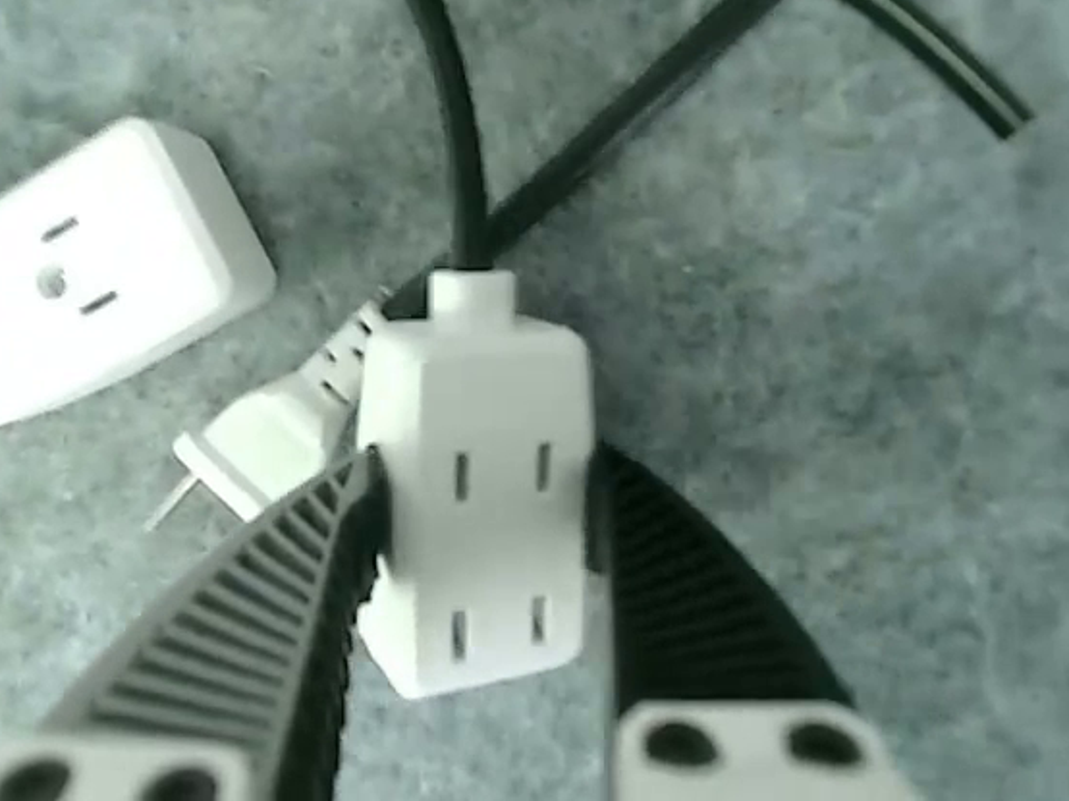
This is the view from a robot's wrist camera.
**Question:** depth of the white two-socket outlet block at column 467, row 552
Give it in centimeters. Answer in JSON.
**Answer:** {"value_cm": 10.7}

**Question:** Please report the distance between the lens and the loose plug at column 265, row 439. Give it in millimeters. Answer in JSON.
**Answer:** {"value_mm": 126}

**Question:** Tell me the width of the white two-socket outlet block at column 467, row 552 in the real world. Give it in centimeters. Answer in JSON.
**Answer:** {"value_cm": 2.5}

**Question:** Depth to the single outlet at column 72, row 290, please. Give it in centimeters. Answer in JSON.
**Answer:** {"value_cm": 12.1}

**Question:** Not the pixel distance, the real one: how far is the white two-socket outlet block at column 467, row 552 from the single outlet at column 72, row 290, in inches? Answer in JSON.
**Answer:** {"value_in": 2.5}

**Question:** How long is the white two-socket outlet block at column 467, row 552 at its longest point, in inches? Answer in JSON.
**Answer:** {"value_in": 2.0}

